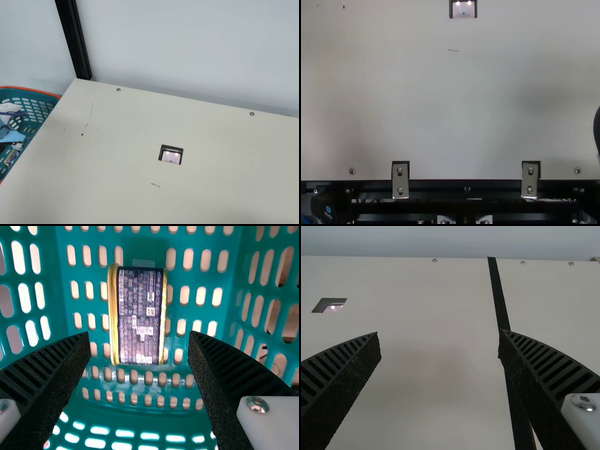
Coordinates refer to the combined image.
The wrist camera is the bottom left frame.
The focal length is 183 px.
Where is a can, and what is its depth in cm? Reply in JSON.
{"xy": [140, 314], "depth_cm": 16.0}
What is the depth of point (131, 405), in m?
0.26
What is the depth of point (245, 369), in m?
0.09
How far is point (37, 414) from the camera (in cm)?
7.5
